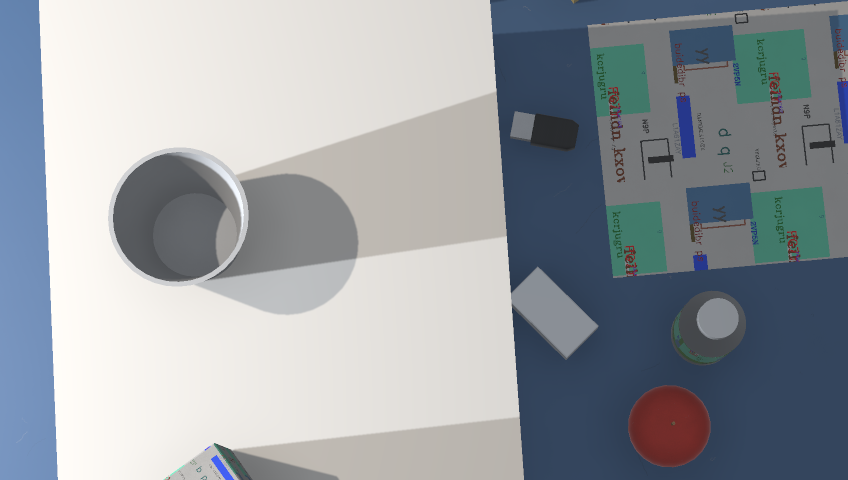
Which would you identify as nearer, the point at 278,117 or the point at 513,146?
the point at 278,117

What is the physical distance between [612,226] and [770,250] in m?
0.128

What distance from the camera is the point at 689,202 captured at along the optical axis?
5.703 ft

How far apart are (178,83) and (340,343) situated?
0.668ft

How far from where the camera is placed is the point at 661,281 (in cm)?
173.0

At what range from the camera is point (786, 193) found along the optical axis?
1.737 m

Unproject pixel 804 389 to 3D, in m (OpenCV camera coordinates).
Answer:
(0.304, 0.119, 1.714)

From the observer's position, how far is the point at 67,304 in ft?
4.588

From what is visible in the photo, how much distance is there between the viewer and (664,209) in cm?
173.8

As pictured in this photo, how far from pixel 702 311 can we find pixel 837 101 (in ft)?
0.834

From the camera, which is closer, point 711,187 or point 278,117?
point 278,117

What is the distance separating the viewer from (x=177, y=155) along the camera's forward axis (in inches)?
52.54

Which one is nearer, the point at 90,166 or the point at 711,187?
the point at 90,166

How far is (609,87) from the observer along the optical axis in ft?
5.754

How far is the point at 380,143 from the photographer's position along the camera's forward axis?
1.408 meters

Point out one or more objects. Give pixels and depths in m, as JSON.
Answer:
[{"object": "bottle", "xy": [708, 328], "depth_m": 1.601}, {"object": "cup", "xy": [178, 217], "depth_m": 1.401}]

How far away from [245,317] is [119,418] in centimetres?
10.4

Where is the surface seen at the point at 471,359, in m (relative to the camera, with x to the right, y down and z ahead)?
(0.031, 0.077, 1.386)
